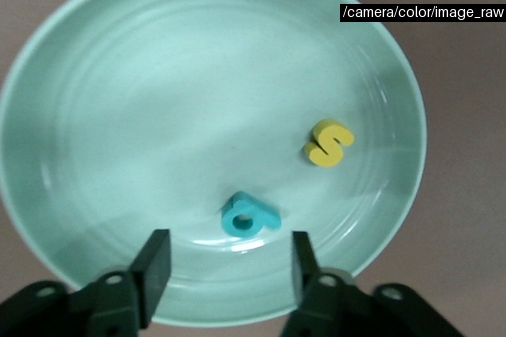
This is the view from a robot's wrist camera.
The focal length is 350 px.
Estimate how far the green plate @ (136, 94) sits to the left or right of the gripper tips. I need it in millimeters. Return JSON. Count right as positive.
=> {"right_mm": -46}
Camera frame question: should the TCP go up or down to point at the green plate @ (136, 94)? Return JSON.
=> {"result": "up"}
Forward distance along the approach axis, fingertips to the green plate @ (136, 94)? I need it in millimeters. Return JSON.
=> {"result_mm": 11}
